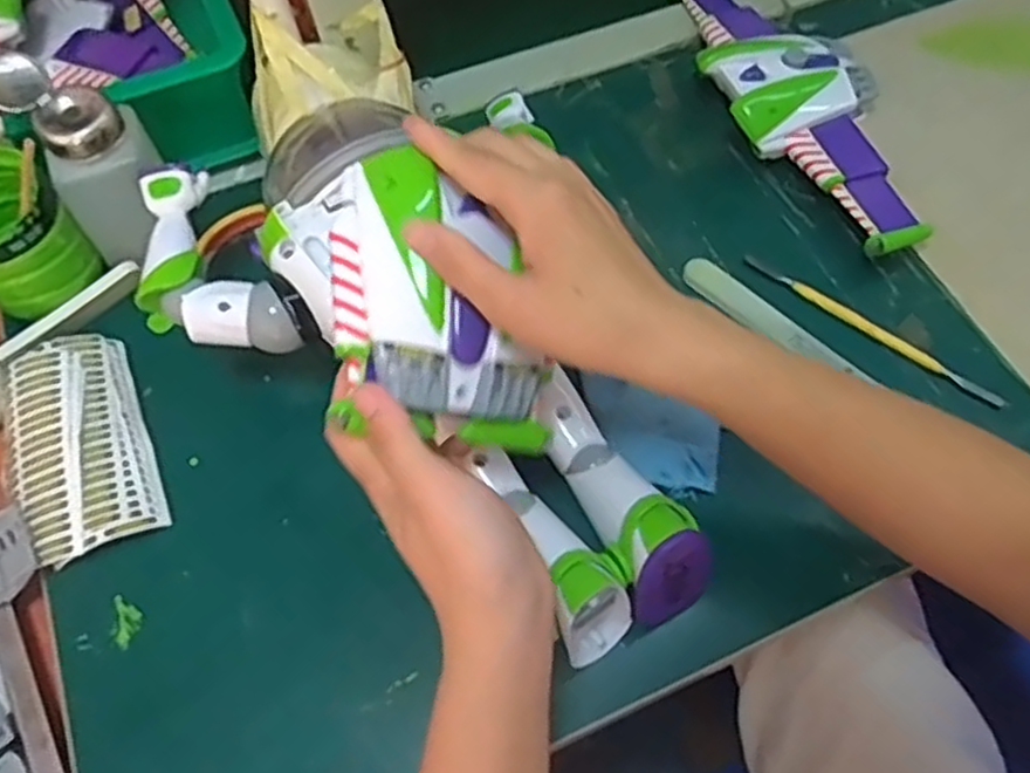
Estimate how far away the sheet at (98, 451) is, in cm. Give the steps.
Opposite edges: (45, 342), (103, 545)
True size across the line of sight: about 11.3 cm
Apparent size = sqrt((103 - 45)^2 + (545 - 342)^2) = 211 px
Focal length: about 850 px
Depth = focal length * true size / apparent size = 850 * 11.3 / 211 = 45.5 cm
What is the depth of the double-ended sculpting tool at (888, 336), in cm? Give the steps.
Opposite edges: (744, 256), (1006, 407)
True size across the line of sight: about 18.0 cm
Apparent size = sqrt((1006 - 744)^2 + (407 - 256)^2) = 302 px
Depth = focal length * true size / apparent size = 850 * 18.0 / 302 = 50.7 cm
